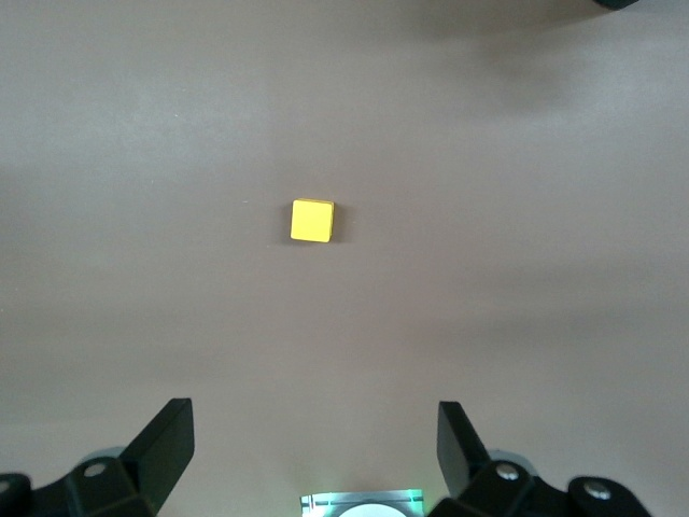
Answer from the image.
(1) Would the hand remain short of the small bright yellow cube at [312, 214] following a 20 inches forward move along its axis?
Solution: no
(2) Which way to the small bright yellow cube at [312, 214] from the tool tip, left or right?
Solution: Confirmed: left.
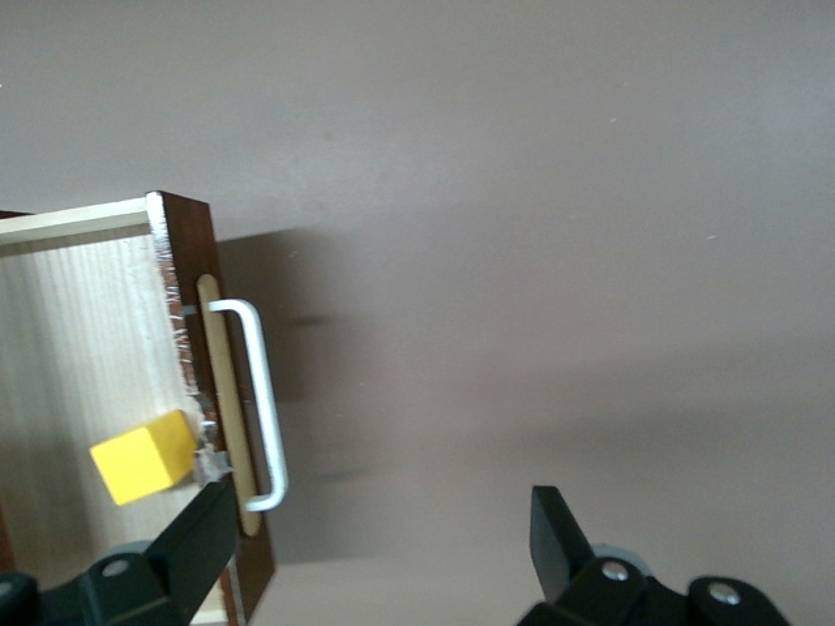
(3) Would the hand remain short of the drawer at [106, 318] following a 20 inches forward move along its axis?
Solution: no
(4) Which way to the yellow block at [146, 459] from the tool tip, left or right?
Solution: Confirmed: left.
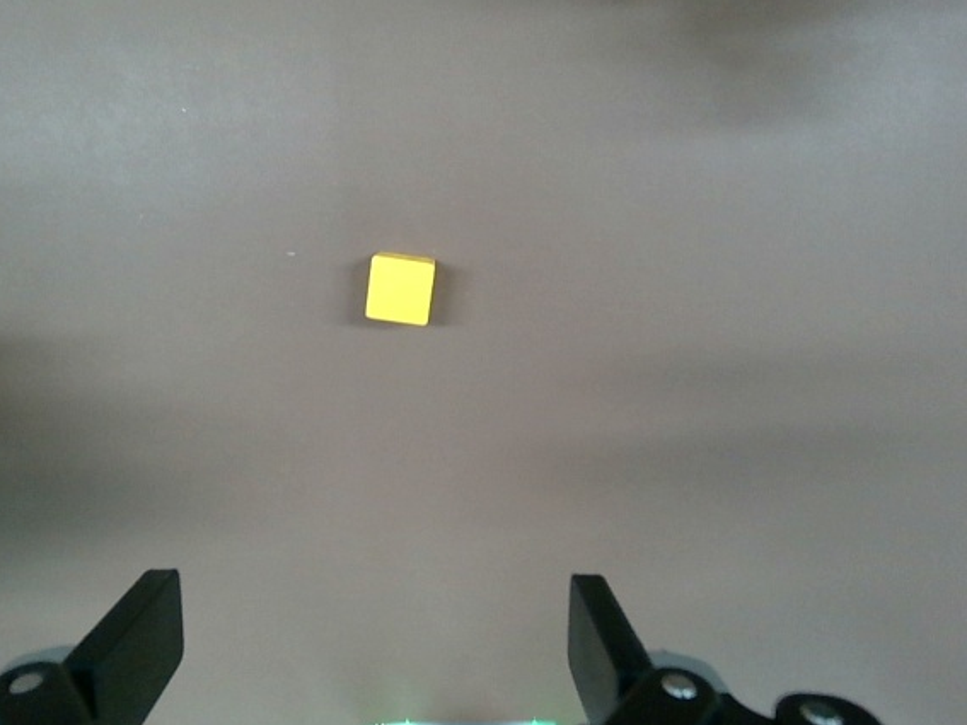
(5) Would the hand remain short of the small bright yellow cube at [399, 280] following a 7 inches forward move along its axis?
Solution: yes
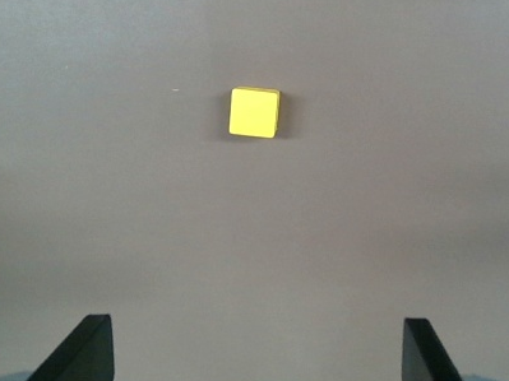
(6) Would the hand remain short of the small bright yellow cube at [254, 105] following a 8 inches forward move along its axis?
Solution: yes
